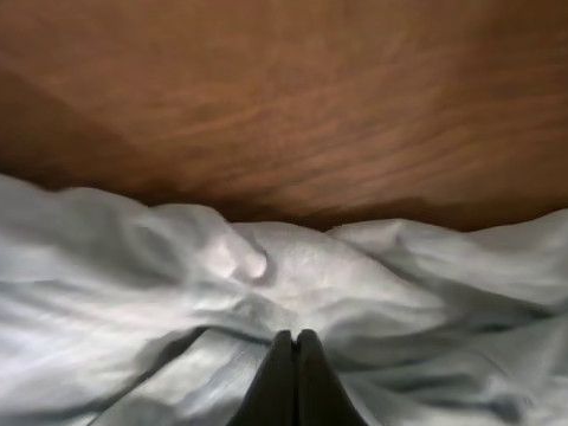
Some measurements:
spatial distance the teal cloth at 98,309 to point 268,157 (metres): 0.072
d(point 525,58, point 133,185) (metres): 0.147
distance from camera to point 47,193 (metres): 0.116
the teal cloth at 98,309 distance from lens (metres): 0.121
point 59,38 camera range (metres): 0.114
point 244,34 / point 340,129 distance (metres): 0.044
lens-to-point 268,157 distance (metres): 0.133
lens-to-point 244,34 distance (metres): 0.121
